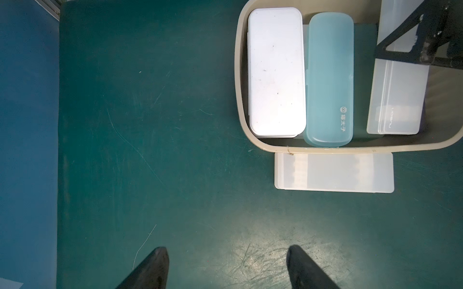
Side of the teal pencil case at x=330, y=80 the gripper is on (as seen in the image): left
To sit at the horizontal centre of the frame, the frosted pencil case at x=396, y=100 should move left.
